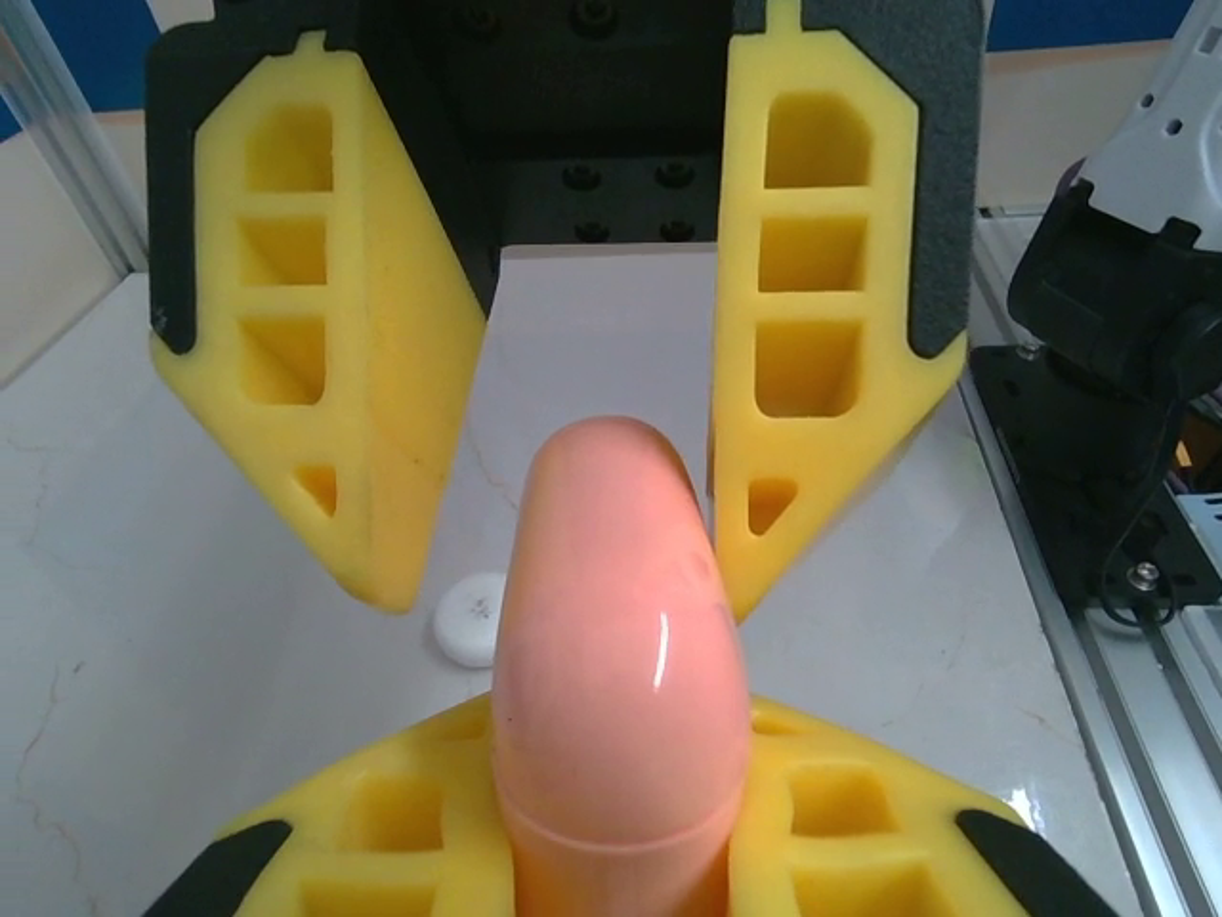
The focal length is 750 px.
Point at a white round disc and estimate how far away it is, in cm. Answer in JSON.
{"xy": [464, 619], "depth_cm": 35.8}
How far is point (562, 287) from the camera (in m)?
0.609
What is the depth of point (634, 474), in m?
0.074
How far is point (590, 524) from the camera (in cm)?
6.7
